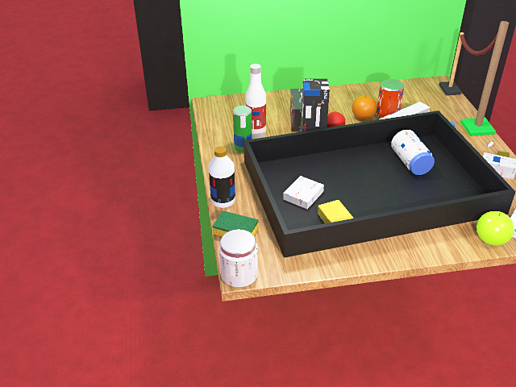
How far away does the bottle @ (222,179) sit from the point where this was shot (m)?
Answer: 1.52
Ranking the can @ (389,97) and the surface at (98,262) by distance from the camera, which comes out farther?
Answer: surface at (98,262)
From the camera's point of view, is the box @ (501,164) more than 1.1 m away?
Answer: Yes
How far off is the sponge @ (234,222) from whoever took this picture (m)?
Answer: 1.49
